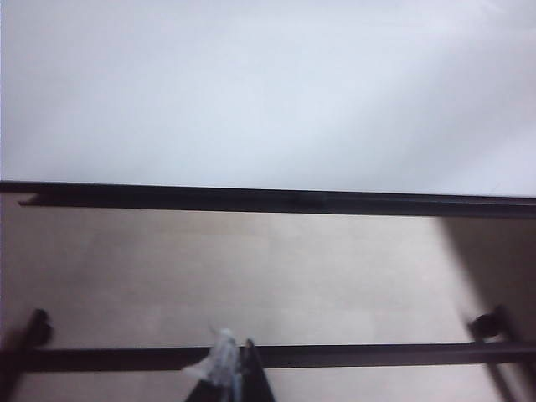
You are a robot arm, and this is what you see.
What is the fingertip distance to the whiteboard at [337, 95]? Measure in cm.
32.5cm
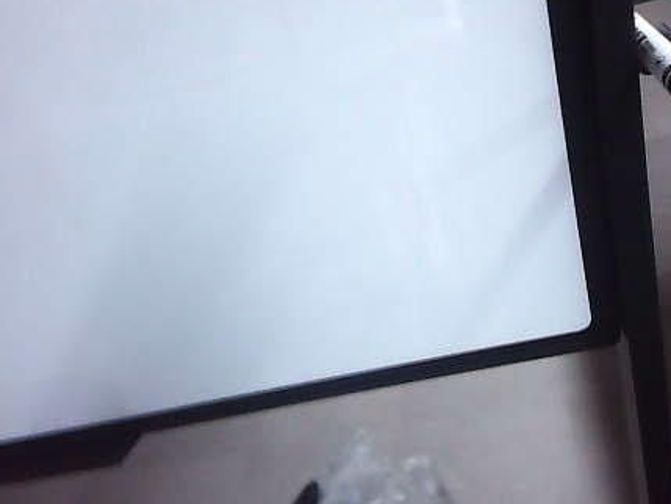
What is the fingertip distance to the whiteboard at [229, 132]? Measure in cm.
30.9cm
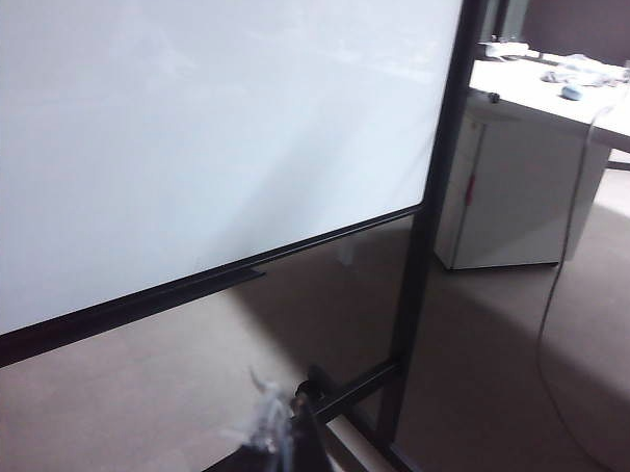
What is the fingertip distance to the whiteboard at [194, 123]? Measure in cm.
39.5cm
